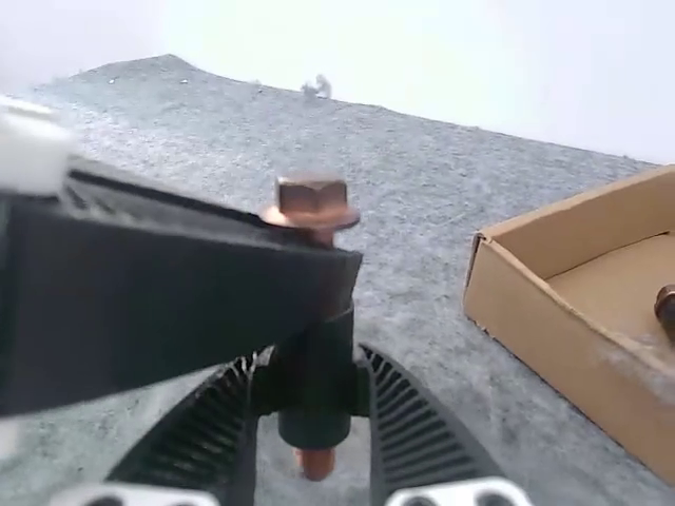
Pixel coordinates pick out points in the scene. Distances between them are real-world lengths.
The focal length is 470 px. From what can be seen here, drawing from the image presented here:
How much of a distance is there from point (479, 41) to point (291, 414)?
0.354 m

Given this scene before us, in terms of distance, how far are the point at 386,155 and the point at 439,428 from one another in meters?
0.292

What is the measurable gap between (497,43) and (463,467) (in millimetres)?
367

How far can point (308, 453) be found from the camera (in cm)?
12.1

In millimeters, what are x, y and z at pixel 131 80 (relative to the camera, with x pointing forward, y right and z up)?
(524, -238, 190)

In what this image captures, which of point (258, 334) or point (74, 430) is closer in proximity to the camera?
point (258, 334)

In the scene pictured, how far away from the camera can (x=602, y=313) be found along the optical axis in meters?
0.210

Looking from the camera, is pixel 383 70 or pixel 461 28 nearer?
pixel 461 28

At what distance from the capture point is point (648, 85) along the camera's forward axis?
0.331 metres

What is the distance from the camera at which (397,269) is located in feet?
0.789

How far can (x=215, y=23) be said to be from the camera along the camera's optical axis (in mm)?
520

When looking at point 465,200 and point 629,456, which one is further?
point 465,200

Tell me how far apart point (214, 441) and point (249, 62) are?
1.646 ft

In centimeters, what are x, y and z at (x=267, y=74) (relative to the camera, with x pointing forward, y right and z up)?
(51.2, -8.7, 19.3)

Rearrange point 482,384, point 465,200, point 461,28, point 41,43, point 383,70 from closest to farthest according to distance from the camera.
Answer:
point 482,384 → point 465,200 → point 461,28 → point 383,70 → point 41,43

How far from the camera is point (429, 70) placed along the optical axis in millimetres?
411

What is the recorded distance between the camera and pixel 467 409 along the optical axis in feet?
0.560

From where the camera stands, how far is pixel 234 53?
52.4cm

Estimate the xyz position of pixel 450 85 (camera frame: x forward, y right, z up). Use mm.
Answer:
(407, 88, 143)

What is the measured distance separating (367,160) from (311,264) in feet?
0.867

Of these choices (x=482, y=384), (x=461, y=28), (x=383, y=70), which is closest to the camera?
(x=482, y=384)

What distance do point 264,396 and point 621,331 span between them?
16.1 centimetres

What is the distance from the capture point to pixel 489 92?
392mm
